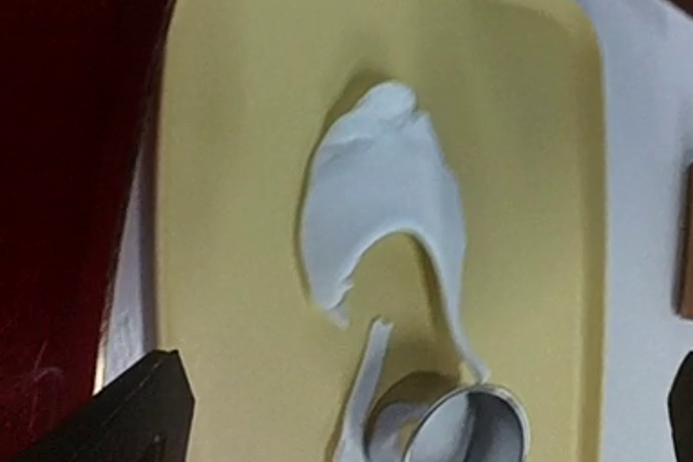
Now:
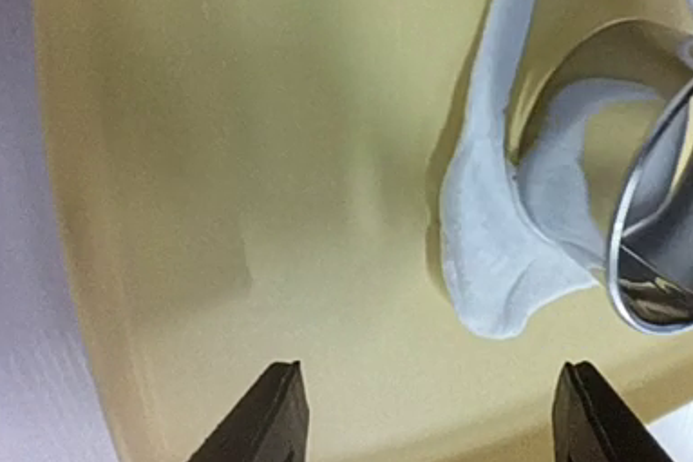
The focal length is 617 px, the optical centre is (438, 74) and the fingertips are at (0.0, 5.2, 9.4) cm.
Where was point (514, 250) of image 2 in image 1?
out of view
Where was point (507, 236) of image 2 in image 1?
out of view
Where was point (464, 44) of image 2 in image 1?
[341, 398]
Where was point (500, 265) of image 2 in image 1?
out of view
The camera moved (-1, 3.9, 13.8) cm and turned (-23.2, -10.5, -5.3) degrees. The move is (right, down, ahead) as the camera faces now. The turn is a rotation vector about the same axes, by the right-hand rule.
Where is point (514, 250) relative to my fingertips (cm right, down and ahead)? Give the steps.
In image 1: out of view, so can't triangulate
Estimated depth ≈ 12.9 cm
Right of the camera = (x - centre x) * depth / focal length = (514 - 438) * 12.9 / 617 = 1.6 cm
Down from the camera = (y - centre y) * depth / focal length = (250 - 74) * 12.9 / 617 = 3.7 cm
Offset = (right, down, depth) - fingertips = (1.6, 3.7, 12.9) - (0.0, 5.2, 9.4) = (1.6, -1.5, 3.5) cm
Between the fingers? no
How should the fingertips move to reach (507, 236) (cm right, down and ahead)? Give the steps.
In image 1: out of view, so can't triangulate
Estimated depth ≈ 12.7 cm
Right of the camera = (x - centre x) * depth / focal length = (507 - 438) * 12.7 / 617 = 1.4 cm
Down from the camera = (y - centre y) * depth / focal length = (236 - 74) * 12.7 / 617 = 3.3 cm
Offset = (right, down, depth) - fingertips = (1.4, 3.3, 12.7) - (0.0, 5.2, 9.4) = (1.4, -1.9, 3.3) cm
Between the fingers? no
